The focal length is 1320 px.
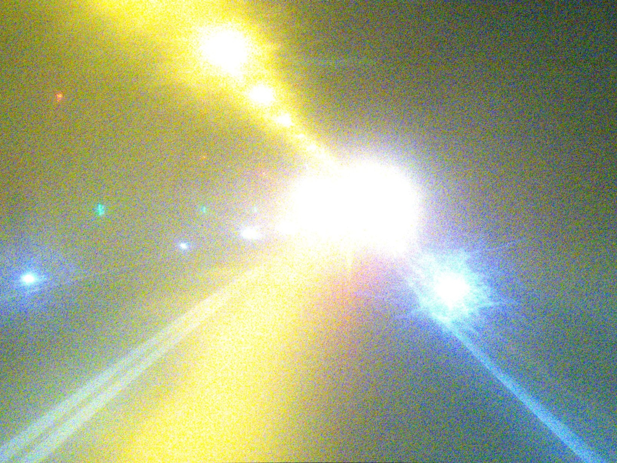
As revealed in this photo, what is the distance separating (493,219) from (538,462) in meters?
22.4

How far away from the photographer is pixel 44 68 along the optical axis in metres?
29.0

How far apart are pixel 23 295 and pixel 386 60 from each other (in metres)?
13.7

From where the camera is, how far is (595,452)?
8.41 m

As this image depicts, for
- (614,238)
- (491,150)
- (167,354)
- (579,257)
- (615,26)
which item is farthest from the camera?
(491,150)

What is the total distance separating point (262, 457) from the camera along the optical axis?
815 cm

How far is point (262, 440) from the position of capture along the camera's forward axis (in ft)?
28.3

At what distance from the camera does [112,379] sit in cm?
1170

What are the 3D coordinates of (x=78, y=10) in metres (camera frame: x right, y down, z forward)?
(-4.13, -3.93, 23.76)

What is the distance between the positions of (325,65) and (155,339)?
19088mm

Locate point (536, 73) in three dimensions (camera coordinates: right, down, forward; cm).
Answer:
(365, -251, 2104)

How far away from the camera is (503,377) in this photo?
12416mm

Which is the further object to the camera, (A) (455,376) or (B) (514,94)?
(B) (514,94)

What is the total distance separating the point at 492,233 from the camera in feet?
98.7

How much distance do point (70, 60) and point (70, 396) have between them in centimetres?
2044

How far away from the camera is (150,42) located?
27.9 metres

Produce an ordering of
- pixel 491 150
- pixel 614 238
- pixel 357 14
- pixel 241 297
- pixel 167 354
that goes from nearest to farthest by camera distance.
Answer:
pixel 167 354 → pixel 614 238 → pixel 241 297 → pixel 357 14 → pixel 491 150

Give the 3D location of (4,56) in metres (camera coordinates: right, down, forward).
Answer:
(-5.81, -3.33, 25.34)

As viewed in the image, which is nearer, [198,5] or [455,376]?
[455,376]

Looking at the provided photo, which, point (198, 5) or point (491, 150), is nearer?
point (198, 5)

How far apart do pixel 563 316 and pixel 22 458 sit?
33.4ft

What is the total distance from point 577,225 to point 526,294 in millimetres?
3051

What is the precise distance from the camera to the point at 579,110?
18060 millimetres
